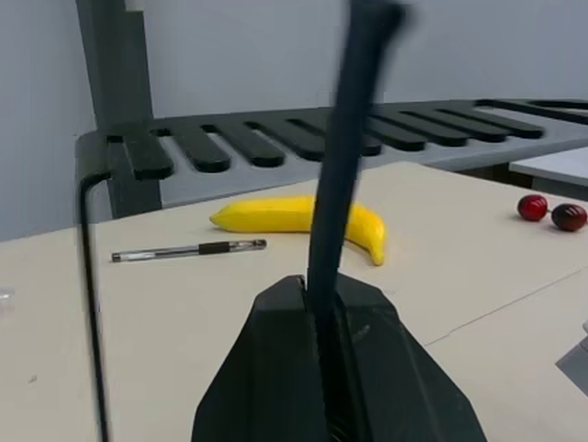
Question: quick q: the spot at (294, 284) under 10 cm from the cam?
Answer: yep

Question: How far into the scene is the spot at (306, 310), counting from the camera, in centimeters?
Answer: about 7.7 cm

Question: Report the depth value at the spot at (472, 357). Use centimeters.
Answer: about 36.7 cm

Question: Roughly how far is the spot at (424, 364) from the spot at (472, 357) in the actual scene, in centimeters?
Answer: about 32.4 cm

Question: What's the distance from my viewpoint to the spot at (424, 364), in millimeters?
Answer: about 69 mm

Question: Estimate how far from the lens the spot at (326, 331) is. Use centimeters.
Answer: about 7.9 cm

